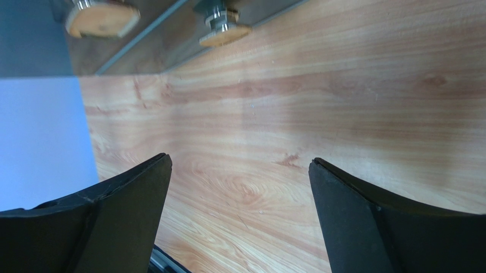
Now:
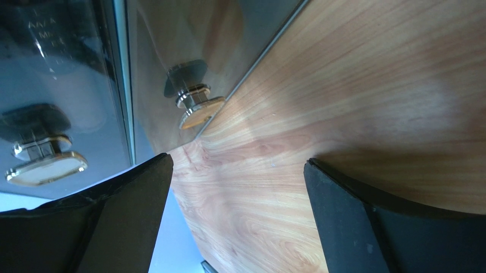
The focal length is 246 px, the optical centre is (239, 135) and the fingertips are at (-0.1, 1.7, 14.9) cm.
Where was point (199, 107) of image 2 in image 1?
[232, 27]
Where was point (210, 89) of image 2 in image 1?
[239, 16]
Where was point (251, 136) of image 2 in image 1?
[239, 78]
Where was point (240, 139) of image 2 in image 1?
[224, 79]
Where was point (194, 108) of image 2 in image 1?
[230, 27]
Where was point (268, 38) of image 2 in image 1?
out of view
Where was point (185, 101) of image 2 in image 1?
[213, 21]
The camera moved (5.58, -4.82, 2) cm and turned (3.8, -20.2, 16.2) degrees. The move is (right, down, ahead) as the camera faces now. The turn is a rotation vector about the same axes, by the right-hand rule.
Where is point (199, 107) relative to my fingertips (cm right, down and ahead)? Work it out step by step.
Same point in image 1: (232, 27)
Lens distortion: small
Corrected for the turn = (232, 27) rotated by (-3.8, 20.2, -16.2) degrees = (291, 37)
Parallax in x = 291 - 199 = 92 px
Pixels from centre = 291 - 239 = 52 px
Depth = (focal length * move right - pixels from centre * move ahead) / parallax = (246 * 5.58 - 52 * 2) / 92 = (1372.68 - 104) / 92 = 1268.68 / 92 = 13.8 cm
Right of the camera = (x - centre x) * depth / focal length = (199 - 239) * 13.8 / 246 = -2.2 cm
Down from the camera = (y - centre y) * depth / focal length = (107 - 135) * 13.8 / 246 = -1.6 cm
From the fingertips = (right, down, depth) - fingertips = (-2.2, -1.6, 13.8) - (-0.1, 1.7, 14.9) = (-2.1, -3.3, -1.1) cm
Between the fingers? no
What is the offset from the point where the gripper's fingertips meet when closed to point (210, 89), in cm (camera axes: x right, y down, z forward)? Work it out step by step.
Same point in image 1: (239, 16)
Lens distortion: small
Corrected for the turn = (239, 16) rotated by (-3.8, 20.2, -16.2) degrees = (294, 24)
Parallax in x = 294 - 210 = 84 px
Pixels from centre = 294 - 239 = 55 px
Depth = (focal length * move right - pixels from centre * move ahead) / parallax = (246 * 5.58 - 55 * 2) / 84 = (1372.68 - 110) / 84 = 1262.68 / 84 = 15.0 cm
Right of the camera = (x - centre x) * depth / focal length = (210 - 239) * 15.0 / 246 = -1.8 cm
Down from the camera = (y - centre y) * depth / focal length = (89 - 135) * 15.0 / 246 = -2.8 cm
From the fingertips = (right, down, depth) - fingertips = (-1.8, -2.8, 15.0) - (-0.1, 1.7, 14.9) = (-1.7, -4.5, 0.1) cm
Between the fingers? no
